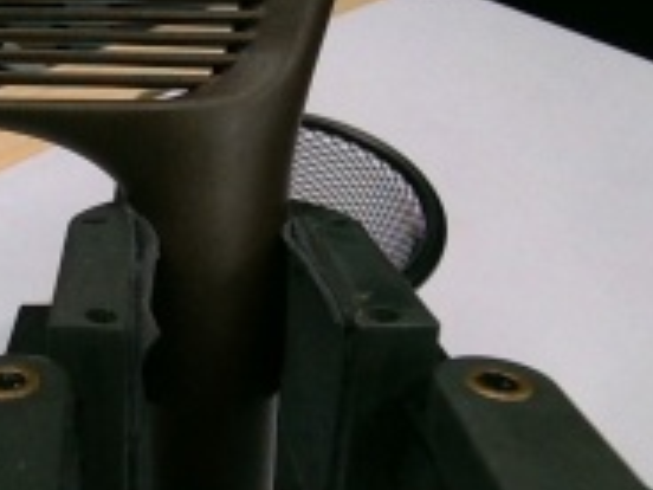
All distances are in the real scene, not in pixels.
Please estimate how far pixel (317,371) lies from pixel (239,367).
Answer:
16 millimetres
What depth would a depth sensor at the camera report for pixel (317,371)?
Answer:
89 millimetres
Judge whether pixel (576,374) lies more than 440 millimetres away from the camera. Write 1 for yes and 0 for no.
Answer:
0
